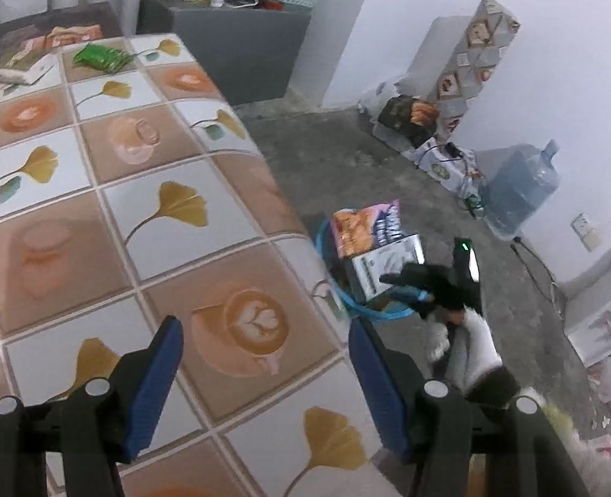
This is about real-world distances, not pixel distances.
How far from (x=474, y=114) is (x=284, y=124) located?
92.6 centimetres

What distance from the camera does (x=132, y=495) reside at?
0.382ft

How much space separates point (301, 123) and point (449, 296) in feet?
3.348

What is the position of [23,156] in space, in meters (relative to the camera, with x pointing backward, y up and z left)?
(-0.203, 0.082, 0.244)

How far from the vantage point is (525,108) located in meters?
1.167

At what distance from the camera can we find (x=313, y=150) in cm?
114.8

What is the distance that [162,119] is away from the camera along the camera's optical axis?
285 mm

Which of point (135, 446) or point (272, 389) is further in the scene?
point (272, 389)

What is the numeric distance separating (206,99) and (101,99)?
11.8 cm

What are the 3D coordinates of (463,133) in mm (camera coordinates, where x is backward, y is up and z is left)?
(-1428, 550, -791)

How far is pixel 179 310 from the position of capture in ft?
0.615

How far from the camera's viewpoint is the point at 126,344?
0.163 m

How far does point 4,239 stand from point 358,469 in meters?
0.282

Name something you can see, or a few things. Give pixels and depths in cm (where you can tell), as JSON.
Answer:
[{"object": "tiled table", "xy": [47, 231], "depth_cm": 18.0}, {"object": "box", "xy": [386, 263], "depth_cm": 60.9}, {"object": "grey cabinet", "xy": [230, 43], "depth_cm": 90.8}, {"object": "green wrapper", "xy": [101, 56], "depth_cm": 29.6}, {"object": "basket", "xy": [369, 309]}]

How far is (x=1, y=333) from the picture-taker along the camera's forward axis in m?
0.130

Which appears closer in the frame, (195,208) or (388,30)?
(195,208)

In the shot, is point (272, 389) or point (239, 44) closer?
point (272, 389)

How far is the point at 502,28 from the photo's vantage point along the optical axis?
3.059 feet
